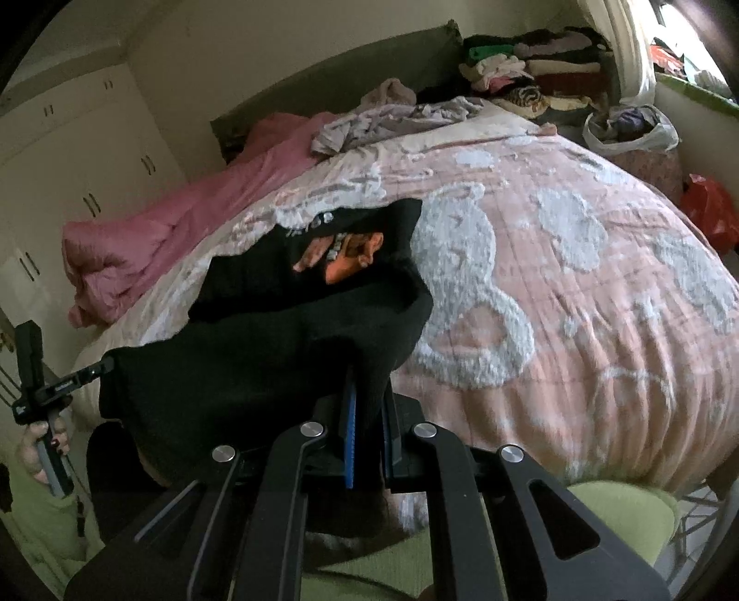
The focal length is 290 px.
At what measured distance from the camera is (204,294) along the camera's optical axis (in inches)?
16.00

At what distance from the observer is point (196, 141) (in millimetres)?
2107

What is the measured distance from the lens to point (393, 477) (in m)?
0.07

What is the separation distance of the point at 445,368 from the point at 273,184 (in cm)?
101.8

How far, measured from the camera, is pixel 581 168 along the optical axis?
34.2 cm

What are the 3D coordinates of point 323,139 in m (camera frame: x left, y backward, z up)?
(0.177, -1.006, 0.667)

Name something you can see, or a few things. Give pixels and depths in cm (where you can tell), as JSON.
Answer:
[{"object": "black T-shirt", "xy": [287, 333]}, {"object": "quilt", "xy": [578, 301], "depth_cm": 19.4}]

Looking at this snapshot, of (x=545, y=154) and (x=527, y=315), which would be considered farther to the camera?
(x=545, y=154)

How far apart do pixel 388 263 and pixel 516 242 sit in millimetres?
141

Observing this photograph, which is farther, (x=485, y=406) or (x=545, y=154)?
(x=545, y=154)

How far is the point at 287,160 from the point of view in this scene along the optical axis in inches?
40.08

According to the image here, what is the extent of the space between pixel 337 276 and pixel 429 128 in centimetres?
85.3

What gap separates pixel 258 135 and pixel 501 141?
174.6 cm

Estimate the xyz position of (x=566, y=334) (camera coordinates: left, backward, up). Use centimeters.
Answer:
(-15.6, -18.1, -2.5)

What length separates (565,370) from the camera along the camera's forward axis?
0.17 m

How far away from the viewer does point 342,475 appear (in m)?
0.07

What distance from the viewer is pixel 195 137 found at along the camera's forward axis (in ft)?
6.79

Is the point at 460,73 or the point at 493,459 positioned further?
the point at 460,73
